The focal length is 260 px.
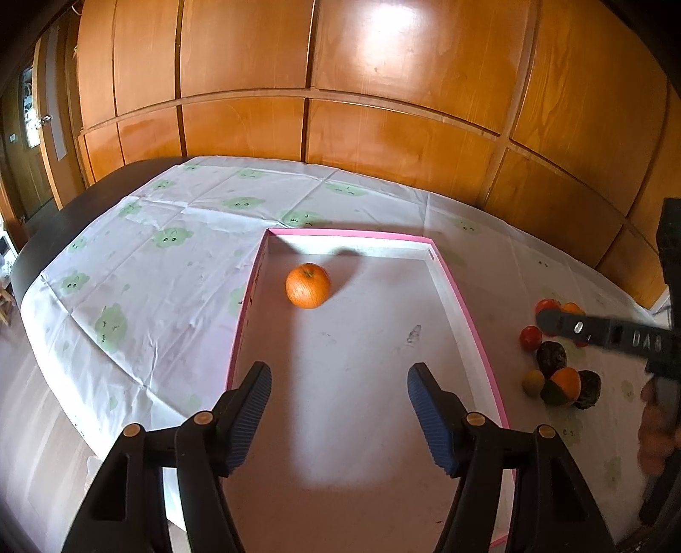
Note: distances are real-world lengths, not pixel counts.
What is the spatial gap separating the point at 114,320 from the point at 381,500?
0.283 meters

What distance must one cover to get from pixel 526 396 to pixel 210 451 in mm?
257

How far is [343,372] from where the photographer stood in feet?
0.627

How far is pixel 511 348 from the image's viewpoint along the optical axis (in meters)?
0.226

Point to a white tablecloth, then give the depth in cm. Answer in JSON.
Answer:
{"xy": [149, 264], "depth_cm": 25.3}

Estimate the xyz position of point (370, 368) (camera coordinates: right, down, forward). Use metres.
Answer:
(0.024, 0.055, 0.196)

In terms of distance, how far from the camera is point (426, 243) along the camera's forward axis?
0.275 m

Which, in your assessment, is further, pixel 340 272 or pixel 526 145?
pixel 526 145

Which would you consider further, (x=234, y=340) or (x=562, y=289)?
(x=562, y=289)

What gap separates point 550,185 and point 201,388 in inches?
24.56

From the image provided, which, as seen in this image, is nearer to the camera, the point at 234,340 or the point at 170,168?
the point at 234,340

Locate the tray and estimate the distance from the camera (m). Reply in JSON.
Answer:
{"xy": [460, 309], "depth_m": 0.216}

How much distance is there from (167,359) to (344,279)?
180 millimetres

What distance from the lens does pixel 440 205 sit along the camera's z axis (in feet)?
1.354

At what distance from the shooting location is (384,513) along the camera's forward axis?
0.122 m

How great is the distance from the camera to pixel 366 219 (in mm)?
343

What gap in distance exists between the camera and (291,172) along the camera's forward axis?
0.438 m

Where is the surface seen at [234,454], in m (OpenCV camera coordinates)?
(-0.032, 0.048, 0.065)

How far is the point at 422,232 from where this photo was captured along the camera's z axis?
1.124ft
